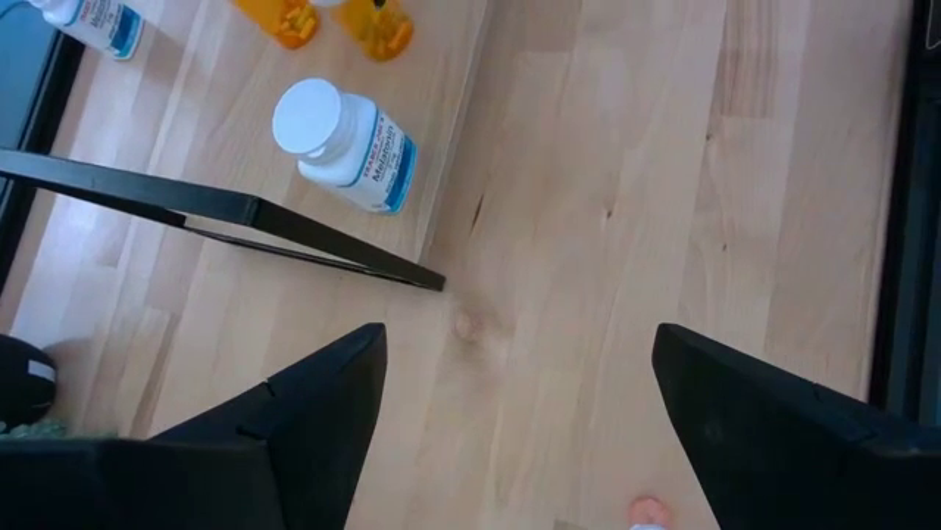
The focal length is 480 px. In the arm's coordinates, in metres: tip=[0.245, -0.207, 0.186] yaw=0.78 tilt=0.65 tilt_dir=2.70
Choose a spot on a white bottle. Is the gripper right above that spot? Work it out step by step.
White bottle: at (355, 152)
Where the gripper would land: (572, 379)
Error right in the image ~ -0.096 m
Error up in the image ~ 0.110 m
Image right, in the arm's axes = (cos(yaw), sin(yaw)) = (cos(0.78), sin(0.78)) = (0.711, 0.703)
Image up, in the arm's axes = (-sin(yaw), cos(yaw)) = (-0.703, 0.711)
Move = error right * image right + error up * image up = -0.096 * (0.711, 0.703) + 0.110 * (-0.703, 0.711) = (-0.146, 0.011) m
New position = tip + move = (0.245, -0.207) + (-0.146, 0.011) = (0.099, -0.196) m
Length of the move = sqrt((-0.146)**2 + 0.011**2) = 0.146 m
Lined up (within 0.02 m)? 0.146 >= 0.02, so no
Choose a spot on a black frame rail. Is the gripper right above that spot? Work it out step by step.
Black frame rail: at (158, 199)
Where the gripper would land: (572, 379)
Error right in the image ~ -0.137 m
Error up in the image ~ 0.061 m
Image right, in the arm's axes = (cos(yaw), sin(yaw)) = (cos(0.78), sin(0.78)) = (0.711, 0.703)
Image up, in the arm's axes = (-sin(yaw), cos(yaw)) = (-0.703, 0.711)
Move = error right * image right + error up * image up = -0.137 * (0.711, 0.703) + 0.061 * (-0.703, 0.711) = (-0.140, -0.053) m
New position = tip + move = (0.245, -0.207) + (-0.140, -0.053) = (0.105, -0.260) m
Length of the move = sqrt((-0.140)**2 + (-0.053)**2) = 0.150 m
Lined up (within 0.02 m)? 0.150 >= 0.02, so no
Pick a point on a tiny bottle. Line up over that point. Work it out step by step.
Tiny bottle: at (291, 22)
Where the gripper would land: (572, 379)
Error right in the image ~ -0.180 m
Error up in the image ~ 0.249 m
Image right, in the arm's axes = (cos(yaw), sin(yaw)) = (cos(0.78), sin(0.78)) = (0.711, 0.703)
Image up, in the arm's axes = (-sin(yaw), cos(yaw)) = (-0.703, 0.711)
Move = error right * image right + error up * image up = -0.180 * (0.711, 0.703) + 0.249 * (-0.703, 0.711) = (-0.303, 0.050) m
New position = tip + move = (0.245, -0.207) + (-0.303, 0.050) = (-0.058, -0.157) m
Length of the move = sqrt((-0.303)**2 + 0.050**2) = 0.307 m
Lined up to begin with (within 0.02 m)? 0.307 >= 0.02, so no
